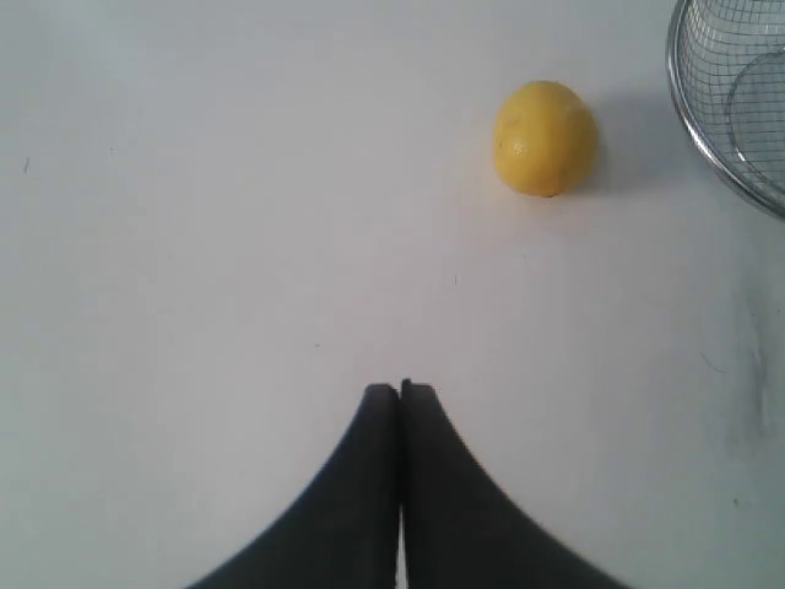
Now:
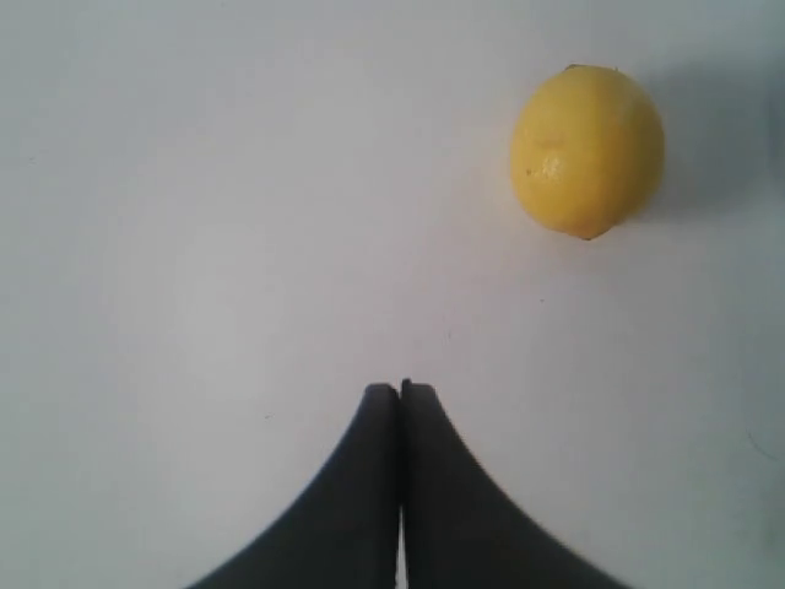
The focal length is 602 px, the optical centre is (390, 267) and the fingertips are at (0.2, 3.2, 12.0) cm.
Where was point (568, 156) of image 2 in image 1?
[525, 128]
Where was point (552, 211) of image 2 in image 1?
[518, 173]
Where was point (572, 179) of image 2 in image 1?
[531, 150]
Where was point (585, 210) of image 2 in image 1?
[542, 171]
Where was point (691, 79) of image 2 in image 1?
[621, 102]
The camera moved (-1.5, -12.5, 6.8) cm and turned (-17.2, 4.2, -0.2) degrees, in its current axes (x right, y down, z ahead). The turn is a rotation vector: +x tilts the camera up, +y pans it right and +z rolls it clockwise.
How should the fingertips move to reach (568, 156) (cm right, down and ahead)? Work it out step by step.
Match in image 1: (525, 128)
Lens distortion: small
Corrected for the turn = (525, 128) rotated by (17.2, -4.2, 0.2) degrees = (494, -79)
Parallax in y = -79 - 156 = -235 px
Pixels from centre = -79 - 267 = -346 px
Depth = (focal length * move down - pixels from centre * move ahead) / parallax = (602 * (-12.5) - (-346) * 6.8) / (-235) = (-7525 - (-2352.8)) / (-235) = -5172.2 / (-235) = 22.0 cm
Right of the camera = (x - centre x) * depth / focal length = (568 - 390) * 22.0 / 602 = 6.5 cm
Down from the camera = (y - centre y) * depth / focal length = (156 - 267) * 22.0 / 602 = -4.1 cm
Offset = (right, down, depth) - fingertips = (6.5, -4.1, 22.0) - (0.2, 3.2, 12.0) = (6.3, -7.3, 10.0) cm
If I closed now, would that point be between the fingertips? no
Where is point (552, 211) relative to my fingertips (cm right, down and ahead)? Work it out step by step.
Match in image 1: (518, 173)
Lens distortion: small
Corrected for the turn = (518, 173) rotated by (17.2, -4.2, 0.2) degrees = (483, -24)
Parallax in y = -24 - 211 = -235 px
Pixels from centre = -24 - 267 = -291 px
Depth = (focal length * move down - pixels from centre * move ahead) / parallax = (602 * (-12.5) - (-291) * 6.8) / (-235) = (-7525 - (-1978.8)) / (-235) = -5546.2 / (-235) = 23.6 cm
Right of the camera = (x - centre x) * depth / focal length = (552 - 390) * 23.6 / 602 = 6.4 cm
Down from the camera = (y - centre y) * depth / focal length = (211 - 267) * 23.6 / 602 = -2.2 cm
Offset = (right, down, depth) - fingertips = (6.4, -2.2, 23.6) - (0.2, 3.2, 12.0) = (6.2, -5.4, 11.6) cm
If I closed now, would that point be between the fingertips? no
